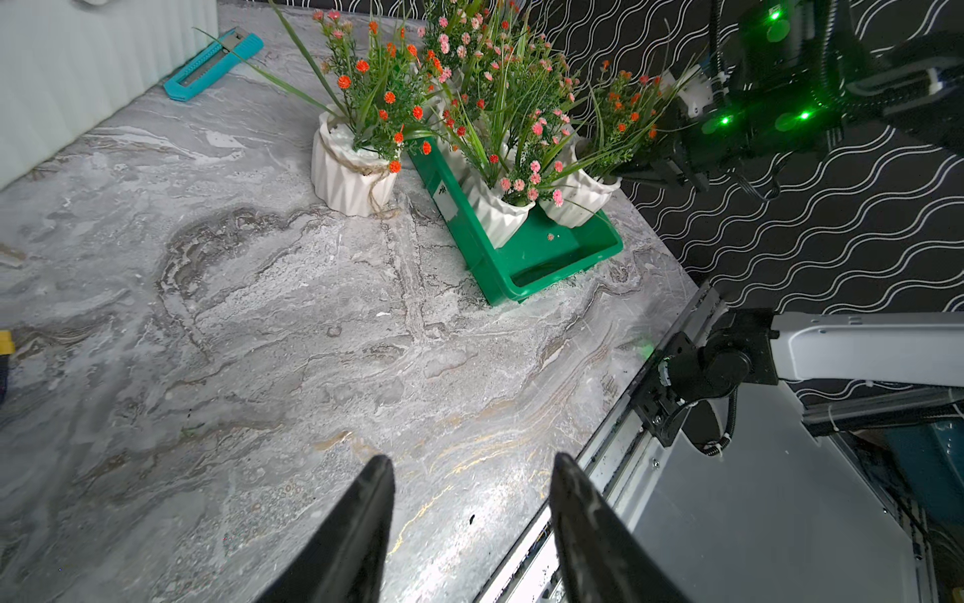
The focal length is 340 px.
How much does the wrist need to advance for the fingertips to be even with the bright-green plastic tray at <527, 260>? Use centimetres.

Approx. 38.5 centimetres.

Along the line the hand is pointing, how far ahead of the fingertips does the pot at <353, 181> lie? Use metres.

0.291 metres forward.

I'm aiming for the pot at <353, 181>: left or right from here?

I'm going with left.

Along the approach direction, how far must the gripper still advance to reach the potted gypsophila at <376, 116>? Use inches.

That'd be 10.8 inches.

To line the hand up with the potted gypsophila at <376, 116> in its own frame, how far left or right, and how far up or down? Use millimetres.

It's 88 millimetres left and 78 millimetres up in the gripper's frame.

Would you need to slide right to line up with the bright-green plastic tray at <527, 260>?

Yes

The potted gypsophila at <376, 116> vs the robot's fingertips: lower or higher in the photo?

The potted gypsophila at <376, 116> is higher in the photo.

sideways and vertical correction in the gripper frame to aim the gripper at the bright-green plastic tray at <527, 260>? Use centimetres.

Shift 7.6 centimetres right and 10.1 centimetres down.

